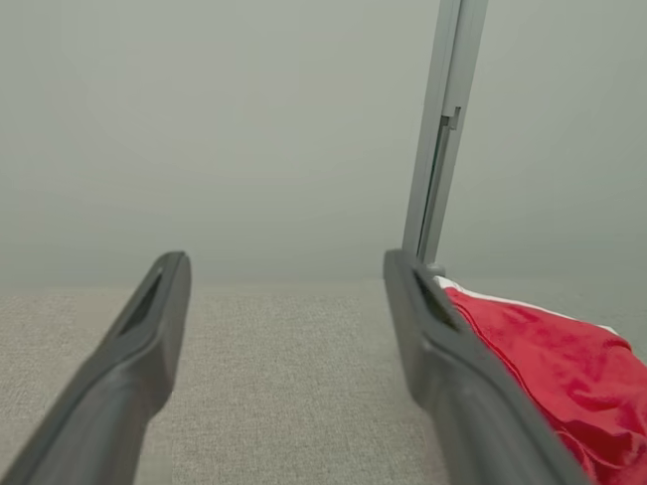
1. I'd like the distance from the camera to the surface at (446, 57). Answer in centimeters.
About 69.9 cm.
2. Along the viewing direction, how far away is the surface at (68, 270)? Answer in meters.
About 0.713 m.
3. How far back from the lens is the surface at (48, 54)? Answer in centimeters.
About 58.4 cm.
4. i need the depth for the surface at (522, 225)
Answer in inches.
About 33.4 in.
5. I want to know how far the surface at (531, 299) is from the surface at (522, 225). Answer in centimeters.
About 40.3 cm.
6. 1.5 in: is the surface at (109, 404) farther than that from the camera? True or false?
True.
